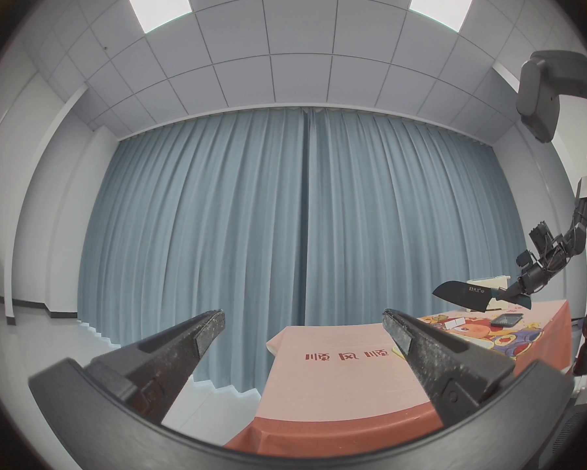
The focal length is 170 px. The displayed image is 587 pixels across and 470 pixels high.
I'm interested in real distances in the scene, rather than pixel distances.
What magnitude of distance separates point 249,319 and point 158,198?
1.50 metres

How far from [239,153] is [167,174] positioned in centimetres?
86.7

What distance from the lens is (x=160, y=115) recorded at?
164.6cm

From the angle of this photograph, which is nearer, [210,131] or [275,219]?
[275,219]

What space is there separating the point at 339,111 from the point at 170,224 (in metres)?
2.19

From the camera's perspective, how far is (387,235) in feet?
4.15

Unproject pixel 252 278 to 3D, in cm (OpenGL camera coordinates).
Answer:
(-31.1, -33.0, -124.5)

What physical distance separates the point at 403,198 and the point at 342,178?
0.59m

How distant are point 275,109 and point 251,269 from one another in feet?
5.92

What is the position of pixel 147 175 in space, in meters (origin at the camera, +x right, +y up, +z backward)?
(-1.745, 0.694, -1.565)

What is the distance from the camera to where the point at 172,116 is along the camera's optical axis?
1.71 meters

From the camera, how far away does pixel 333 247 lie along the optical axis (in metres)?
1.26

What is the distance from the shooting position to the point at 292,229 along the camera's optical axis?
1.30 meters

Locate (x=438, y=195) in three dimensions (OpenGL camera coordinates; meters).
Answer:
(1.455, 0.391, -1.336)

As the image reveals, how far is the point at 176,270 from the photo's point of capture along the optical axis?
1.28 m

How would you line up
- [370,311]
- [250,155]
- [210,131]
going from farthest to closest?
[210,131] > [250,155] > [370,311]

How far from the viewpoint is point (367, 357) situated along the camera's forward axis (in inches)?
14.77

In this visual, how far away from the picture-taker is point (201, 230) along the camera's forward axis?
1.35 meters

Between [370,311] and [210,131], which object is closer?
[370,311]

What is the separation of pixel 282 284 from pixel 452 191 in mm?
1956

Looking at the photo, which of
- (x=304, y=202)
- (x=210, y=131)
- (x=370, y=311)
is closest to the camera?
(x=370, y=311)

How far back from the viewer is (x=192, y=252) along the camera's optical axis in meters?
1.32
